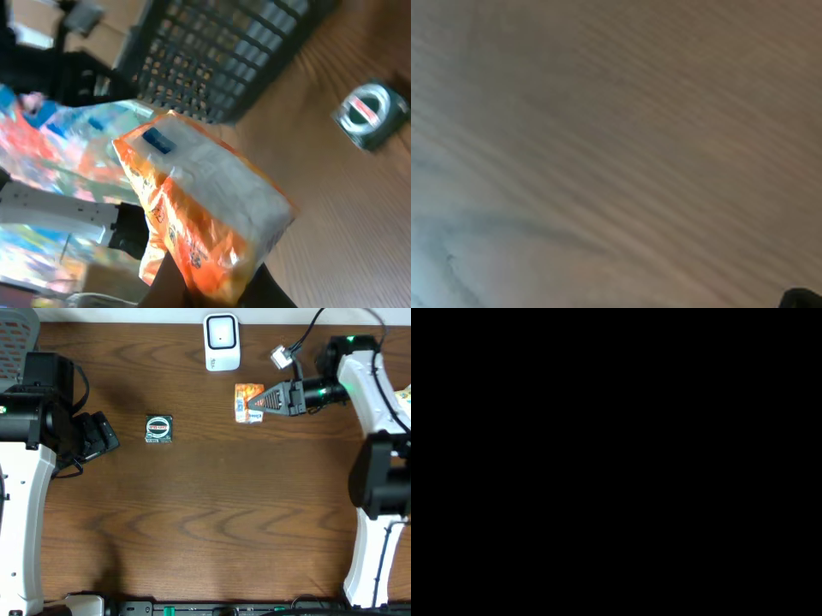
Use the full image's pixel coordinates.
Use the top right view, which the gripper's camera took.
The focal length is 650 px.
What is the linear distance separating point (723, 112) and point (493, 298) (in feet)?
0.523

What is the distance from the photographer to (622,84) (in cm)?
34.1

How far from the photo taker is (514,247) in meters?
0.353

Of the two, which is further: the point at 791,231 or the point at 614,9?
the point at 791,231

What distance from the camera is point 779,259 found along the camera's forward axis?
39.7cm

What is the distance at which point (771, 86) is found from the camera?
1.192 ft

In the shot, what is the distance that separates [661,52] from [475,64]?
95 mm

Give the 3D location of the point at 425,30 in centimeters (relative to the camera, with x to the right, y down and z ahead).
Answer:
(-9.3, -6.0, 30.5)

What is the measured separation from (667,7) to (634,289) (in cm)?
15.6

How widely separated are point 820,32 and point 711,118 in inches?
2.74

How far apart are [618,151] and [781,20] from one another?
10.6 centimetres

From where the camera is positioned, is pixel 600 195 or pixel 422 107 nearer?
pixel 422 107

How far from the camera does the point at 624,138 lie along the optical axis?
35.0 cm

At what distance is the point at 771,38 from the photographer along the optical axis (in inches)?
14.00

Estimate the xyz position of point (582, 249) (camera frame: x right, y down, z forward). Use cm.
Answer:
(-2.0, 5.2, 36.4)

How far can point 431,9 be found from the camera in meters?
0.302

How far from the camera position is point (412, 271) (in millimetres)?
341

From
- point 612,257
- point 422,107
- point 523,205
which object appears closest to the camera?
point 422,107

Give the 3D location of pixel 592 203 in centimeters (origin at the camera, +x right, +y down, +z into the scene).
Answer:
(-1.4, 2.6, 35.7)

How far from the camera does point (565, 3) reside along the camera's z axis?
320 millimetres

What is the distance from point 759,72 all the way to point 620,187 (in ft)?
0.305

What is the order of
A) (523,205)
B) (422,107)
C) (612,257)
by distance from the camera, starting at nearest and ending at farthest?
(422,107) → (523,205) → (612,257)
